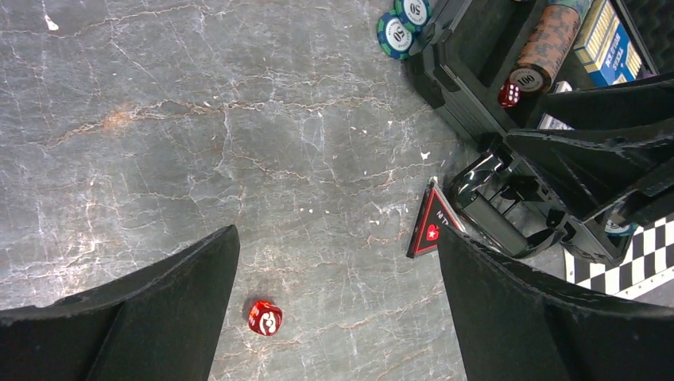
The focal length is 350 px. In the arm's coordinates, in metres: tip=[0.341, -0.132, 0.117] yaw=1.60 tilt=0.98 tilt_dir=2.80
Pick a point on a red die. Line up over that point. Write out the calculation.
Red die: at (265, 313)
Where the gripper would land: (269, 218)
Offset right in the image: about -0.007 m
Offset up in the image: about -0.062 m
Image right, in the arm's axes = (cos(yaw), sin(yaw)) = (cos(1.60), sin(1.60)) = (-0.029, 1.000)
Image up, in the arm's axes = (-sin(yaw), cos(yaw)) = (-1.000, -0.029)
Move = offset right * image right + offset up * image up = -0.007 * (-0.029, 1.000) + (-0.062) * (-1.000, -0.029) = (0.062, -0.005) m
Target = tip + move = (0.341, -0.132) + (0.062, -0.005) = (0.403, -0.137) m
Distance to move = sqrt(0.062^2 + (-0.005)^2) = 0.062 m
Lined up before moving (within 0.02 m)? 0.062 >= 0.02, so no
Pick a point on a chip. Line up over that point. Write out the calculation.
Chip: at (394, 36)
Where the gripper would land: (269, 218)
Offset right in the image: about 0.103 m
Offset up in the image: about 0.147 m
Image right, in the arm's axes = (cos(yaw), sin(yaw)) = (cos(1.60), sin(1.60)) = (-0.029, 1.000)
Image up, in the arm's axes = (-sin(yaw), cos(yaw)) = (-1.000, -0.029)
Move = offset right * image right + offset up * image up = 0.103 * (-0.029, 1.000) + 0.147 * (-1.000, -0.029) = (-0.150, 0.099) m
Target = tip + move = (0.341, -0.132) + (-0.150, 0.099) = (0.191, -0.033) m
Distance to move = sqrt((-0.150)^2 + 0.099^2) = 0.180 m
Lined up before moving (within 0.02 m)? 0.180 >= 0.02, so no
